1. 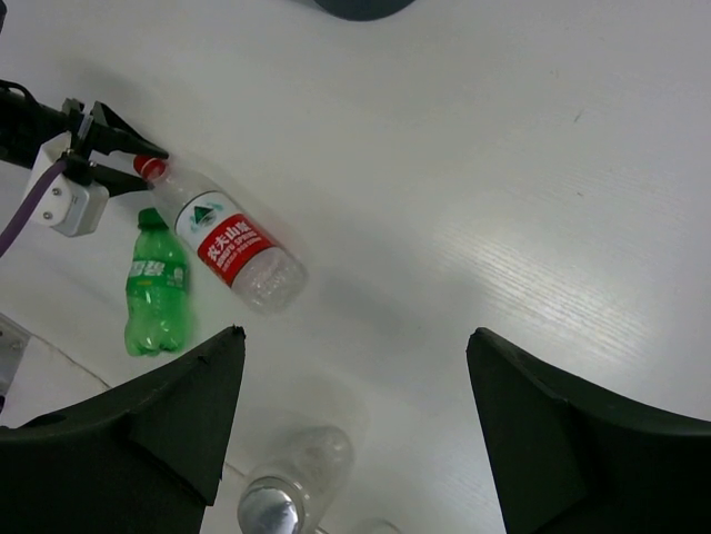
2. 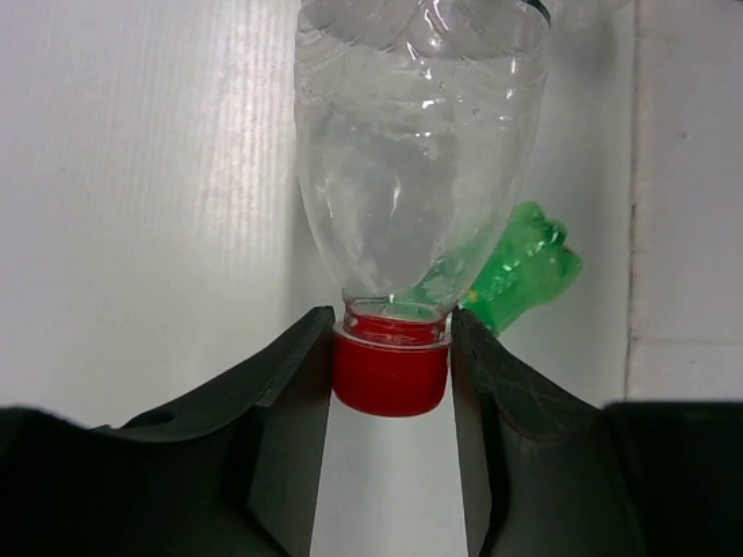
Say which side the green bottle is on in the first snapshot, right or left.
left
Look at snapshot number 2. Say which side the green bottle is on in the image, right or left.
right
